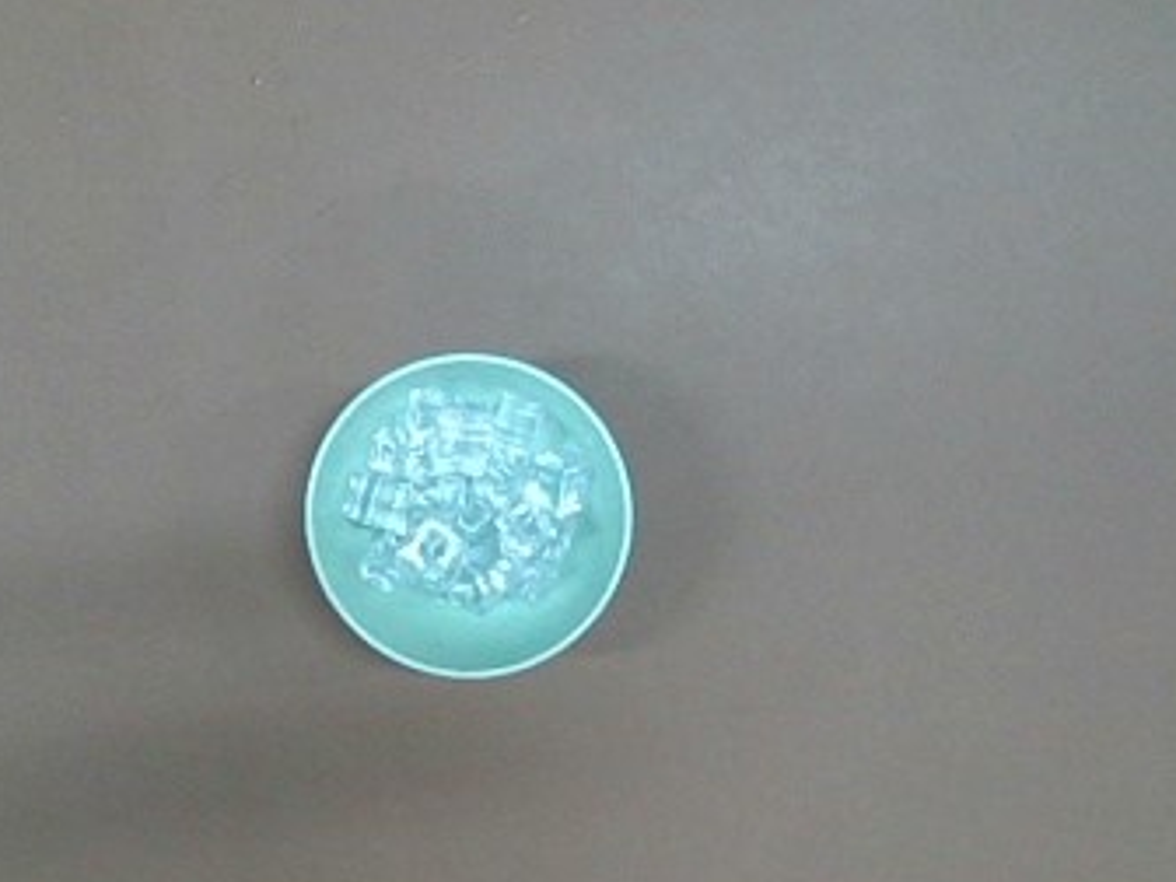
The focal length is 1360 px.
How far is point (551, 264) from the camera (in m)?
0.597
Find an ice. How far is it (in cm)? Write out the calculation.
Location: (467, 509)
Edge pixels: (344, 490), (585, 510)
Size in pixels = sqrt((585 - 344)^2 + (510 - 490)^2) = 242 px
Actual size: about 10.5 cm
Distance from the camera = focal length * actual size / size in pixels = 1360 * 10.5 / 242 = 59.0 cm
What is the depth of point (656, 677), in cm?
62.1
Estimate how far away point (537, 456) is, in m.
0.590
